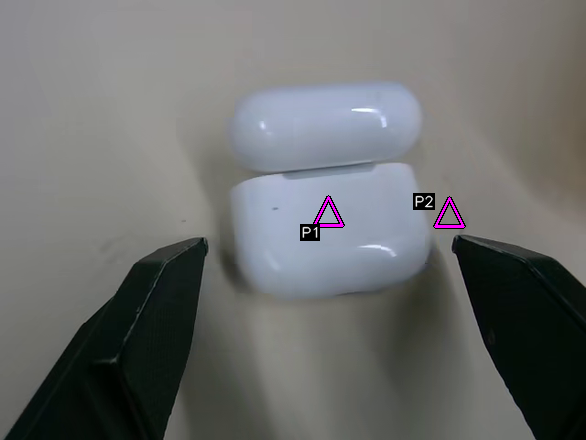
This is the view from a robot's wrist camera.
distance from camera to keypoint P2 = 11.1 centimeters
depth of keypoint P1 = 9.3 centimeters
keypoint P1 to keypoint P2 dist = 4.3 centimeters
